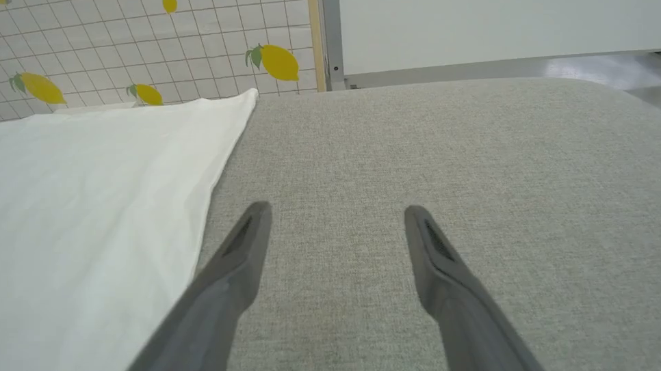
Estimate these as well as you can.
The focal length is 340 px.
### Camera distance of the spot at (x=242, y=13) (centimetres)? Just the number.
69.9

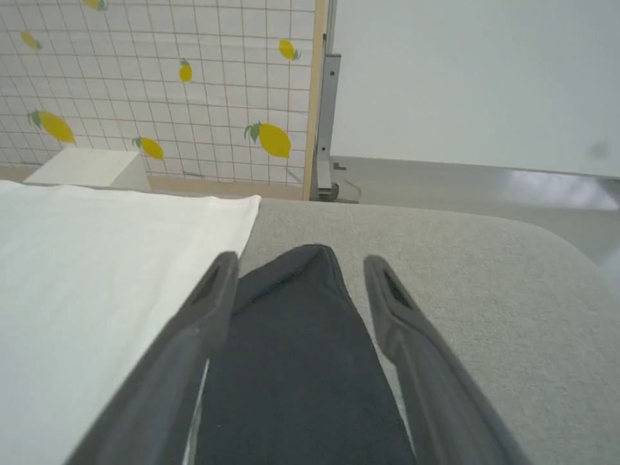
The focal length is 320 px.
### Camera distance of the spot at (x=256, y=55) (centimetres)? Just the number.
67.3

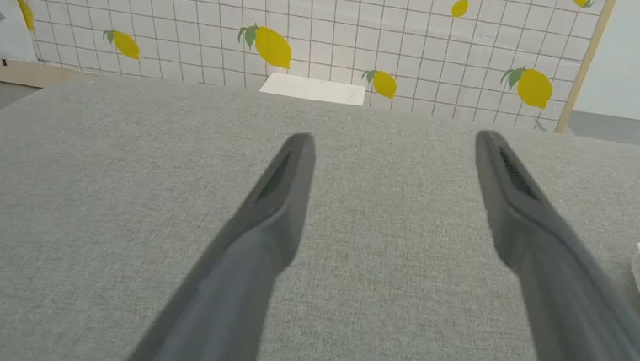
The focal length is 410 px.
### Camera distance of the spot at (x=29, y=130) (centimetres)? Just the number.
37.8

